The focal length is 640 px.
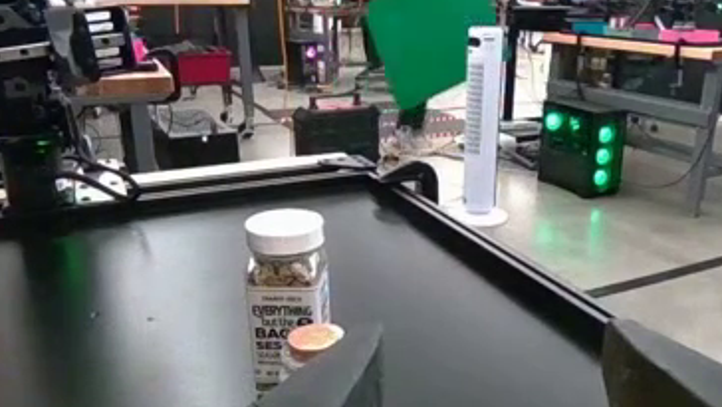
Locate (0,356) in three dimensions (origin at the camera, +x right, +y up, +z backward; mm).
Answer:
(-268, -115, -505)

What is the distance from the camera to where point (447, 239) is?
711 millimetres

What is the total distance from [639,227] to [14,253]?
10.083 ft

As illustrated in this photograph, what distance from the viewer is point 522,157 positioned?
4.463 metres

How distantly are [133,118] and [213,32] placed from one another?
3022 mm

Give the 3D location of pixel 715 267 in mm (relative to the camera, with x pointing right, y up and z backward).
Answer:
(1589, -281, -2721)

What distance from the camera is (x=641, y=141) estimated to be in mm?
4411

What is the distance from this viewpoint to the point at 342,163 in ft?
3.131

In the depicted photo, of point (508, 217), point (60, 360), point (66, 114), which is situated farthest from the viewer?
point (508, 217)

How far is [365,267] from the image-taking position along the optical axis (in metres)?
0.646

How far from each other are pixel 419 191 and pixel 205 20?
4.323m

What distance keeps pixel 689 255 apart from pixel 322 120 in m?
1.898

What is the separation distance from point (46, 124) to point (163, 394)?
36.4cm

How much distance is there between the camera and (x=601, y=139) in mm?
3489

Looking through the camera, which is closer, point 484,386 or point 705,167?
point 484,386

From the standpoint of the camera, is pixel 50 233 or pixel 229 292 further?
pixel 50 233

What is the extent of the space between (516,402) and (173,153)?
2.143m

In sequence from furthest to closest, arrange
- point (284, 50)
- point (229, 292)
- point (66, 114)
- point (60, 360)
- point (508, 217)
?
point (284, 50) → point (508, 217) → point (66, 114) → point (229, 292) → point (60, 360)

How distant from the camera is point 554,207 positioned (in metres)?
3.463

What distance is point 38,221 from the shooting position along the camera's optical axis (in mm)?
751

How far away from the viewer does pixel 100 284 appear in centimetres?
62.8

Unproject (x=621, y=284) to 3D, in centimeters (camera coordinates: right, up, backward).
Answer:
(109.2, -33.8, -258.1)
